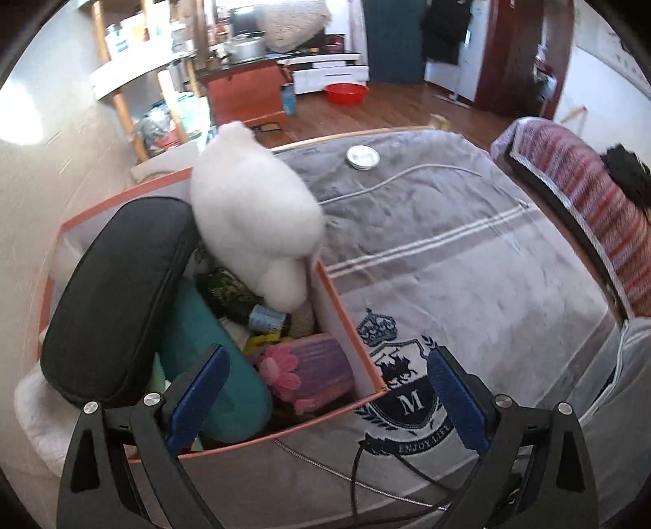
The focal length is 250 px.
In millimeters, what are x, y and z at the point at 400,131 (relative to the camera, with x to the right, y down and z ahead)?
(217, -405, 601)

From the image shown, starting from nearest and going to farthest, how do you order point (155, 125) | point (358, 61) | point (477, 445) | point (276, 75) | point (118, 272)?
point (477, 445), point (118, 272), point (155, 125), point (276, 75), point (358, 61)

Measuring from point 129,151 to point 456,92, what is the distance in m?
3.324

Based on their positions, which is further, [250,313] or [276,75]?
[276,75]

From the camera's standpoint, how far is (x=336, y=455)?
0.779ft

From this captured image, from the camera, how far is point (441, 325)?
311 mm

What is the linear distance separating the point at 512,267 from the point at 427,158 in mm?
330

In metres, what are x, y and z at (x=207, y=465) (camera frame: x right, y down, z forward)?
(-0.145, 0.238, 0.221)

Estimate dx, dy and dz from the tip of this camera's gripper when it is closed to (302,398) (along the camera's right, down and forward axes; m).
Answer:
(-0.018, 0.071, 0.066)

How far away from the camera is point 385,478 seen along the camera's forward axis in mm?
216

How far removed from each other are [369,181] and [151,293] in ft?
1.421

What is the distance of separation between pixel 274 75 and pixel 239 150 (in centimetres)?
152.4

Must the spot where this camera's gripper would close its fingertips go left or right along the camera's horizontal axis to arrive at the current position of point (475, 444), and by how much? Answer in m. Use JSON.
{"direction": "right", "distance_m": 0.051}

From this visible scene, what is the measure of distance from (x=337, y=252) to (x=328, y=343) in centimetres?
18.0

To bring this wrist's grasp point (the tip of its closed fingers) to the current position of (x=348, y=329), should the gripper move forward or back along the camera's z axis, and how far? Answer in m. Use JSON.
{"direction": "forward", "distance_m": 0.078}

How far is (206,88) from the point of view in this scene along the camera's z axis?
106.3 cm

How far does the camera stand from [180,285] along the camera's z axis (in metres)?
0.216

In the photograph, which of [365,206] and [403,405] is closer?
[403,405]

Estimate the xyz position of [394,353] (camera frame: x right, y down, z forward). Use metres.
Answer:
(0.092, 0.101, 0.303)

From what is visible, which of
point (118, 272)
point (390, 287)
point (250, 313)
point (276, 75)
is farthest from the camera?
point (276, 75)

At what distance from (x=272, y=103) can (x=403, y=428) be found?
1.777m

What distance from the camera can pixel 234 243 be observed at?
222mm

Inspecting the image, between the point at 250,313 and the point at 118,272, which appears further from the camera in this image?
the point at 250,313

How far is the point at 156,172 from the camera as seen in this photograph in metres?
0.552

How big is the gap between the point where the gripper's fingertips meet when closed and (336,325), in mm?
100

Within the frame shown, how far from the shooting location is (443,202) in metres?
0.427

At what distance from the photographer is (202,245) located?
256 mm
